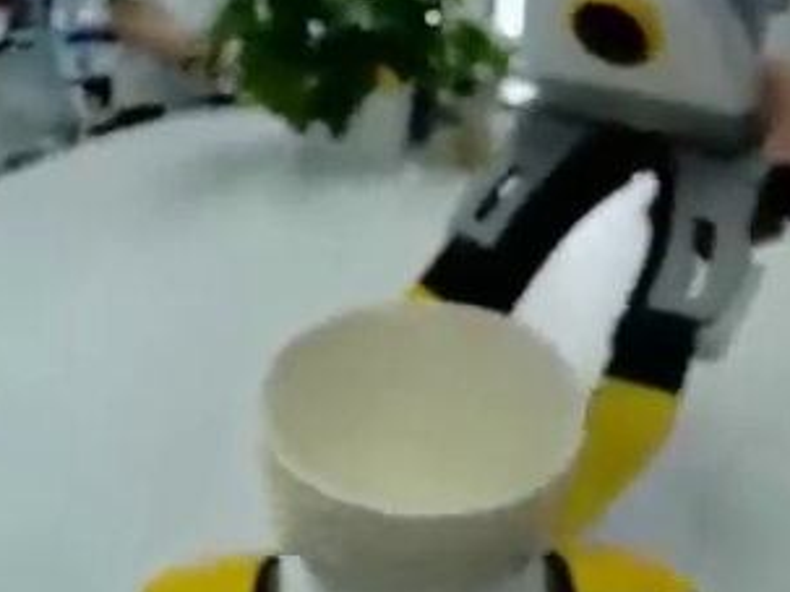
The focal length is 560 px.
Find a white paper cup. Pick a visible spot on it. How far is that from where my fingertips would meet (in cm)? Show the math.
Where the fingertips would meet: pixel (386, 534), depth: about 12.4 cm
White paper cup: pixel (426, 421), depth: about 12.0 cm
Ahead = object depth - fingertip depth = 12.0 - 12.4 = -0.4 cm
Right of the fingertips: about 0.9 cm
Down from the fingertips: about -2.9 cm
Straight-line distance = sqrt(ahead^2 + right^2 + down^2) = sqrt((-0.4)^2 + 0.9^2 + (-2.9)^2) = 3.1 cm
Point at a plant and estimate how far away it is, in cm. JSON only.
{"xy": [308, 37], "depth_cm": 55.6}
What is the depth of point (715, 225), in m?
0.14
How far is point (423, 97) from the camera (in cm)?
69.4
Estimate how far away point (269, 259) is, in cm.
44.7
